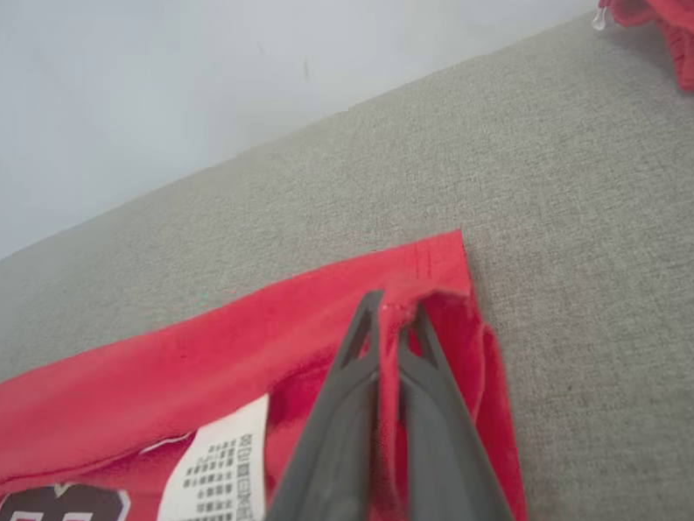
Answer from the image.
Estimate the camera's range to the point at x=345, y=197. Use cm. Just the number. 24.4
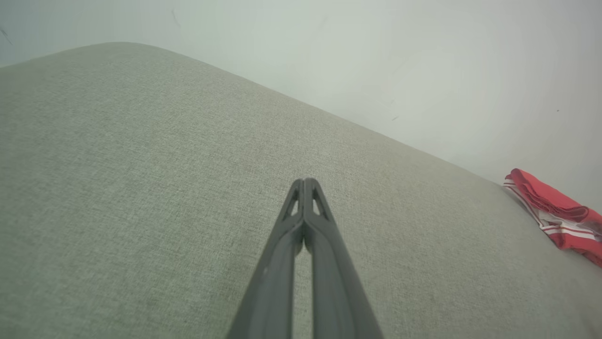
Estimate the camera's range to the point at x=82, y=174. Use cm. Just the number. 16.6
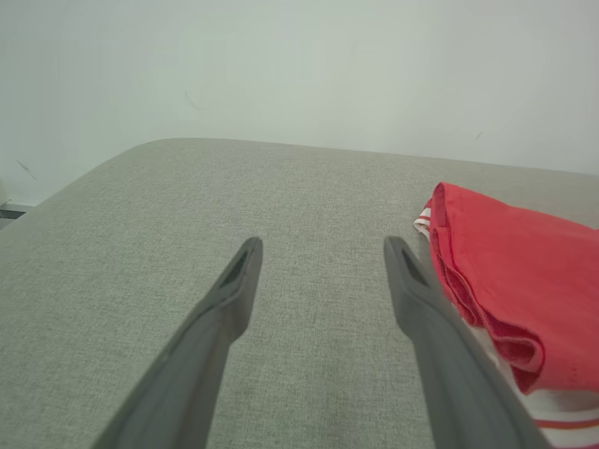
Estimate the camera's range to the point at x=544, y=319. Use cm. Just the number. 15.0
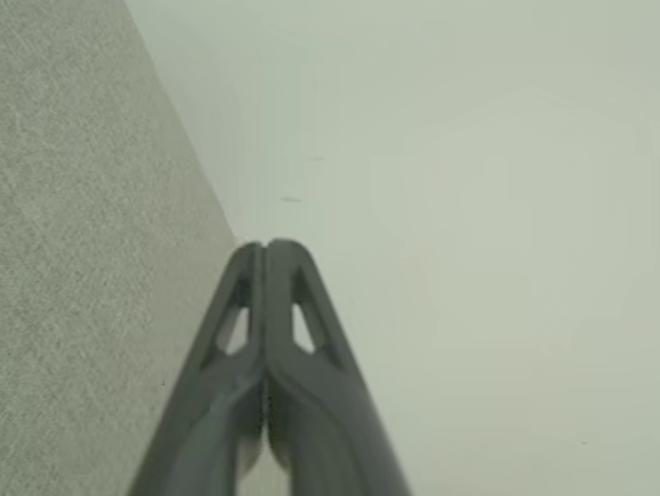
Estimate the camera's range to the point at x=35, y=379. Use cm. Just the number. 21.9
